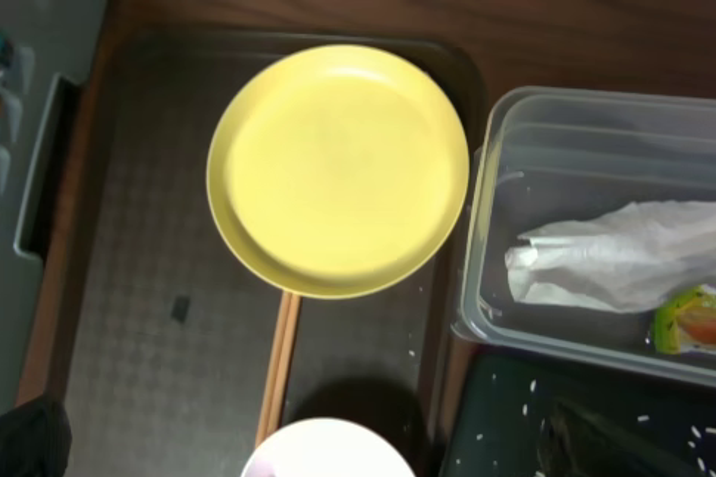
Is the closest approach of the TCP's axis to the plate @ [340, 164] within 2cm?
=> no
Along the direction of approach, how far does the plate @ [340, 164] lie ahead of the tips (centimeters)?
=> 28.7
